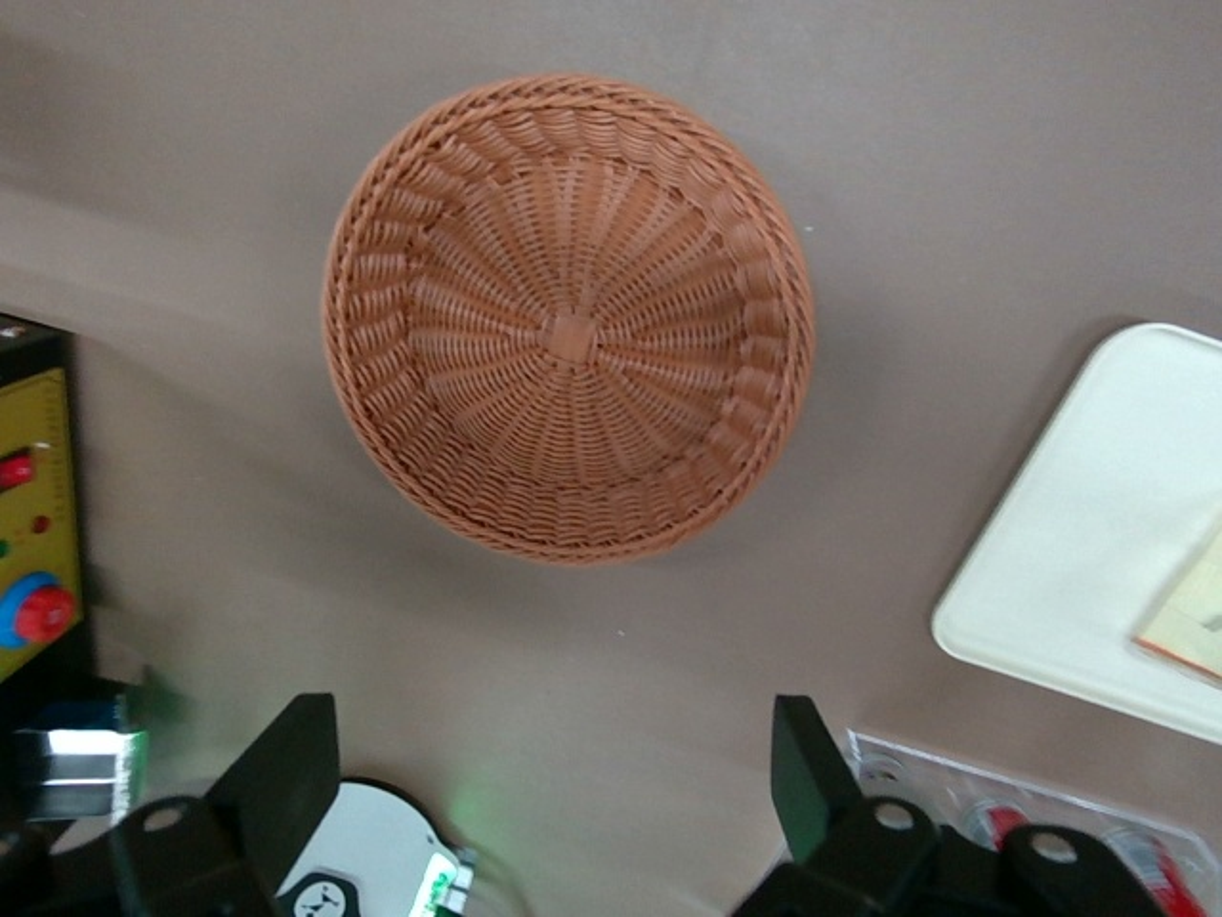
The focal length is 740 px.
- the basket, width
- About 29.0 centimeters.
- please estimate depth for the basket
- Estimated at 47.0 centimeters.
